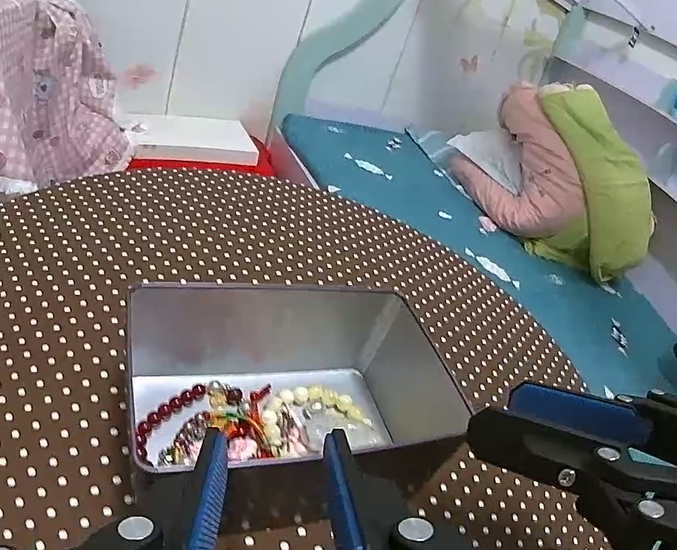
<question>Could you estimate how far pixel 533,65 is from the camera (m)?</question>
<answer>1.777 metres</answer>
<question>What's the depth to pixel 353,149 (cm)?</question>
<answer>148.7 centimetres</answer>
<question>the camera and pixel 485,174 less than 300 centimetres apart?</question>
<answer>yes</answer>
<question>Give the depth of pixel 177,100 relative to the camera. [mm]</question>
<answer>1436 millimetres</answer>
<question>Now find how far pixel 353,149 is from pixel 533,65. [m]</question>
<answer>1.039 metres</answer>
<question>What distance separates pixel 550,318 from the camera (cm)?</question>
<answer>104.9 centimetres</answer>
